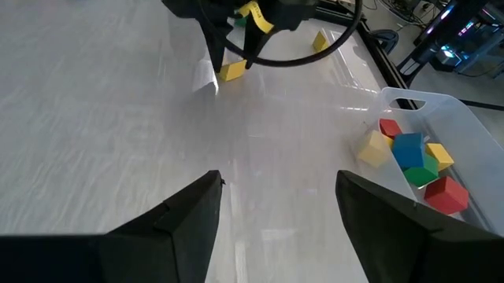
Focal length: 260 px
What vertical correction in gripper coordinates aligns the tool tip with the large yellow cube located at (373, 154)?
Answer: 7.1 cm down
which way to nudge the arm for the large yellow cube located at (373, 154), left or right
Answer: right
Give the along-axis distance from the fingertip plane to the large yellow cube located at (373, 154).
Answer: 19.7 cm
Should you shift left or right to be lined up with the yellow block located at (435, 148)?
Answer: right
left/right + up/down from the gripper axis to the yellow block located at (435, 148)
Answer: 23.4 cm right, then 7.3 cm down
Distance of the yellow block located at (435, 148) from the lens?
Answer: 34.0 cm
